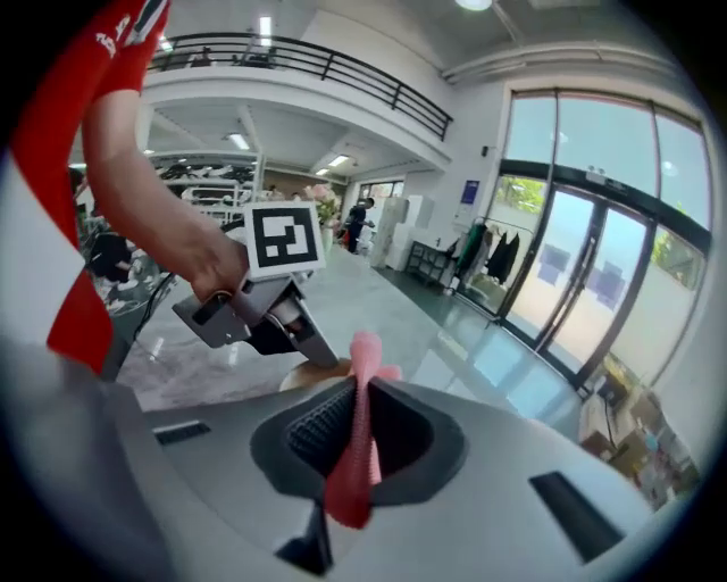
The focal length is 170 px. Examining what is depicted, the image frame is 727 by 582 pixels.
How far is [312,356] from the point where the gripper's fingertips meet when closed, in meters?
0.081

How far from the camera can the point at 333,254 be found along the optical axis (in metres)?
0.893

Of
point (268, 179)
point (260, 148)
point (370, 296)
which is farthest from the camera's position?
point (268, 179)

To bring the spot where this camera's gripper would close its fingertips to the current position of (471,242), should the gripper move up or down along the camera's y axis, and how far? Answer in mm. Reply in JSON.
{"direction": "up", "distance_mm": 817}

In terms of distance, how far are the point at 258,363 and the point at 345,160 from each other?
5.011m

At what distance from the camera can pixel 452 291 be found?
3125mm

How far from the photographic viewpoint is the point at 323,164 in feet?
14.304

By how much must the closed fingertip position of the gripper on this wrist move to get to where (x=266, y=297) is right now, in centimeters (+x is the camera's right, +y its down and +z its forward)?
(-7.3, -4.9, 2.3)

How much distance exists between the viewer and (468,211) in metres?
2.570

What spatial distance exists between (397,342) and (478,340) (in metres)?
2.134

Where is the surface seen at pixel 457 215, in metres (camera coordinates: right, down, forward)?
(1.708, -1.410, 2.774)

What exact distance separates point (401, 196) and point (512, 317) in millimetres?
3757

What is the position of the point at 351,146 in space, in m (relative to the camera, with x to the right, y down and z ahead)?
(-0.292, -3.317, 3.193)

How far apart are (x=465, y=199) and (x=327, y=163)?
151.49 inches

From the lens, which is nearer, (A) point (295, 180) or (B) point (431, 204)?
(B) point (431, 204)

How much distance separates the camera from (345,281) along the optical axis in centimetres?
59.3

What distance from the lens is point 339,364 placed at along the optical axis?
0.627 ft

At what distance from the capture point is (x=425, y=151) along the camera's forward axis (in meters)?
2.545

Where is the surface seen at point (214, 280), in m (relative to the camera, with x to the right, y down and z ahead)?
(-0.135, -0.011, 0.124)

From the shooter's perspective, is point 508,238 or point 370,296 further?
point 508,238

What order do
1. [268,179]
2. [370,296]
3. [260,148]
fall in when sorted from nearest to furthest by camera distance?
[370,296]
[260,148]
[268,179]

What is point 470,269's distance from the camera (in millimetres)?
2428

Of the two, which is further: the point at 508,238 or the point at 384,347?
the point at 508,238

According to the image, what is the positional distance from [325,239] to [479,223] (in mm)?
2786

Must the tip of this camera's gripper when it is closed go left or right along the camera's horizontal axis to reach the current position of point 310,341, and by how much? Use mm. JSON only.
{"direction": "left", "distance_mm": 46}

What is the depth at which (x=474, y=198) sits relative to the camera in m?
2.441

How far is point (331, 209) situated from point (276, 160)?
21.786ft
